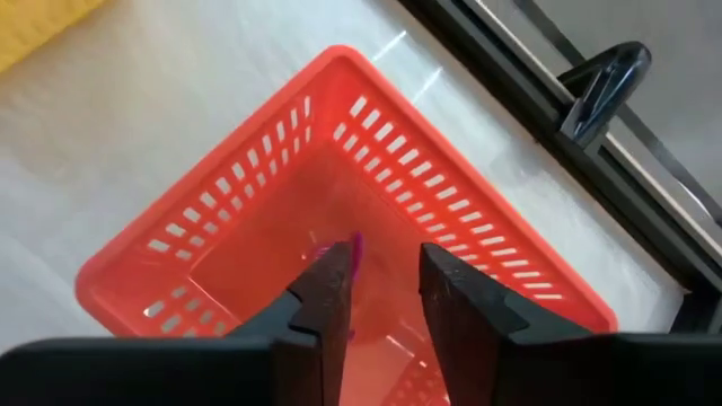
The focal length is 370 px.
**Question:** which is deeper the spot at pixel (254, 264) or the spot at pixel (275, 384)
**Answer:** That would be the spot at pixel (254, 264).

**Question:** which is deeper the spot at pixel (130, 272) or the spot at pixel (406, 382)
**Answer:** That would be the spot at pixel (406, 382).

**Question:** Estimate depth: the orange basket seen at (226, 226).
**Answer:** Around 0.155 m.

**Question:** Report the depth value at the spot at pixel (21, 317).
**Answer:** Roughly 0.140 m.

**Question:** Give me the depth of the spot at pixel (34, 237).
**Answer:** Maybe 0.144 m.

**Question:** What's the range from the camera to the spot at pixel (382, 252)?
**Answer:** The depth is 0.176 m.

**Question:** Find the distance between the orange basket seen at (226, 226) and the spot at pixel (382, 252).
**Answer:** They're about 0.072 m apart.

